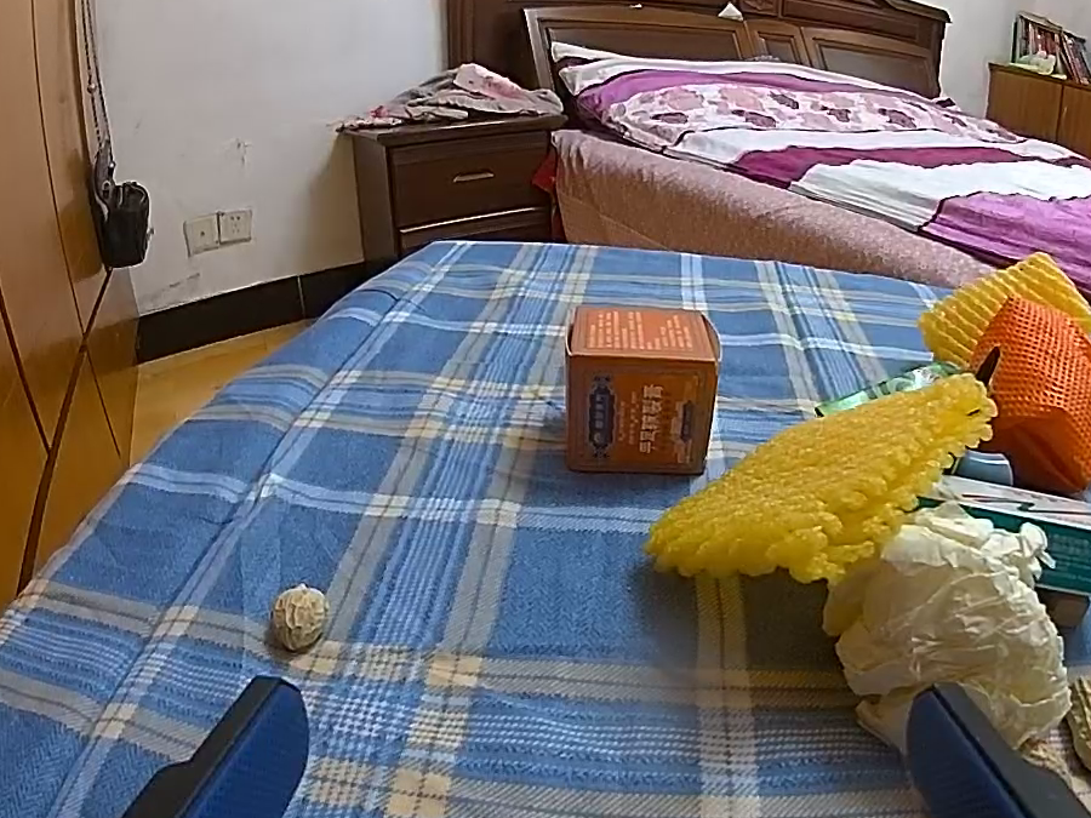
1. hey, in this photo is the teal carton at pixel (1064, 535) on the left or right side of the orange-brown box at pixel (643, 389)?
Right
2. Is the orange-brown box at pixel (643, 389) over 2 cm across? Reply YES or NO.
YES
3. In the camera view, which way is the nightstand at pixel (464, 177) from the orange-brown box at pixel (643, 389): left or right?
Left
